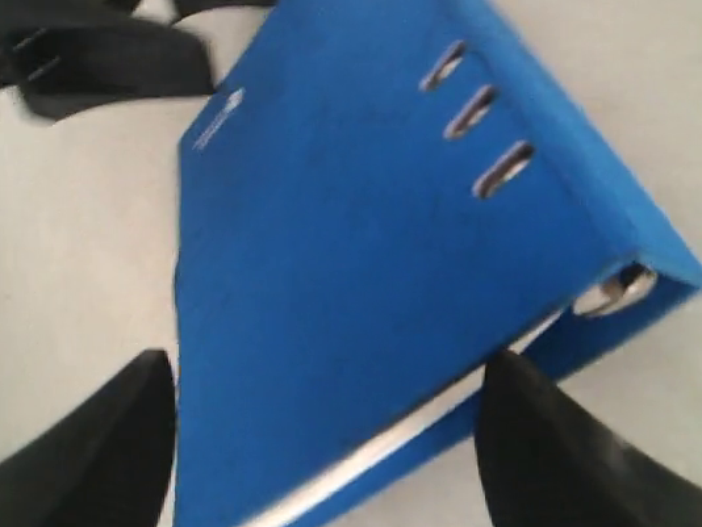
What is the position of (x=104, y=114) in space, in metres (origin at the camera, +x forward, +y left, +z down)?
(0.402, 0.156, -0.094)

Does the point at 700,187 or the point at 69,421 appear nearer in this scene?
the point at 69,421

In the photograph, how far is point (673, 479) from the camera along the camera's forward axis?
8.0cm

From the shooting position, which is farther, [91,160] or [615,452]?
[91,160]

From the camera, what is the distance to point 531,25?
18.1 centimetres

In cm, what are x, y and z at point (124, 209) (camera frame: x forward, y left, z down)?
(35.0, 12.4, -2.9)

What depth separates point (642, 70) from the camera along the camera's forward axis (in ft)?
0.51

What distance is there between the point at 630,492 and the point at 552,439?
0.044ft

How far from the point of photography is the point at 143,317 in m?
0.31

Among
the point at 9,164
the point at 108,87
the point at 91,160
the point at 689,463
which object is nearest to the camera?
the point at 689,463

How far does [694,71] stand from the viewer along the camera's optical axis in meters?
0.15

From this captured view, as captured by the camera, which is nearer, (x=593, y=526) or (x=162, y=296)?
(x=593, y=526)

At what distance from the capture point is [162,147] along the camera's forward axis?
13.11 inches

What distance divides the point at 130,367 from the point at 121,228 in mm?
258

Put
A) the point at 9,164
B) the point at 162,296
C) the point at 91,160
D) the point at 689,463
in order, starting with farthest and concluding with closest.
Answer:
the point at 9,164 > the point at 91,160 > the point at 162,296 > the point at 689,463

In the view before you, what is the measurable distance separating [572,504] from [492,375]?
0.03 meters

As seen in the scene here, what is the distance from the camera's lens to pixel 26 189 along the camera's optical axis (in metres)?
0.48

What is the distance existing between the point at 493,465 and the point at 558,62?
112 mm

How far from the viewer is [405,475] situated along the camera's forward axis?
17.9 centimetres

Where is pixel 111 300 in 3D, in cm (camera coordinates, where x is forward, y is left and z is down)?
(33.7, 12.5, 1.9)

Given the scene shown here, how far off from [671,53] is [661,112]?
0.047 ft

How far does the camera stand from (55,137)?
1.508 feet
